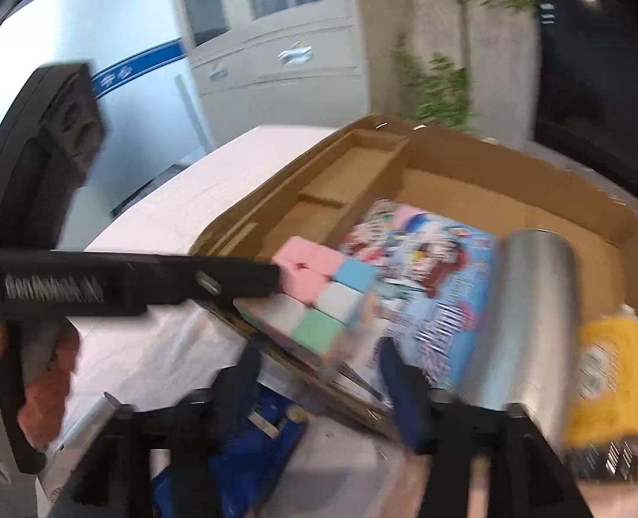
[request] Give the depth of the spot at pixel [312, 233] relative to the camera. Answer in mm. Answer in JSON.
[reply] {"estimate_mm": 252}
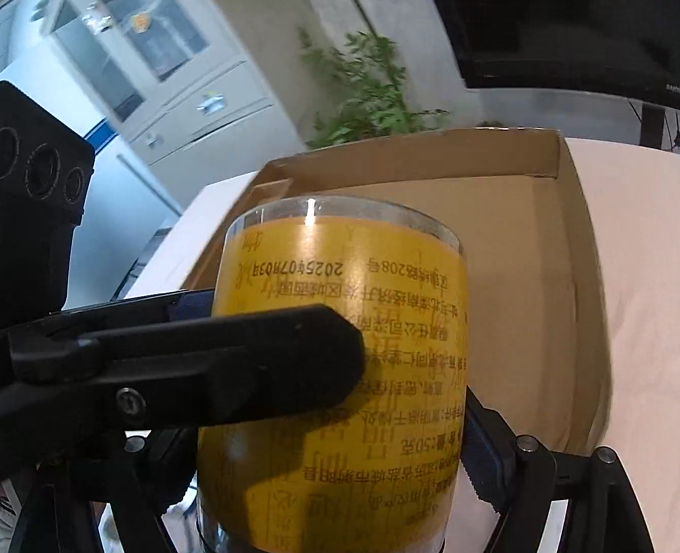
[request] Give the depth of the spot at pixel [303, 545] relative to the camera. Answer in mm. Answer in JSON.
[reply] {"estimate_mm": 58}
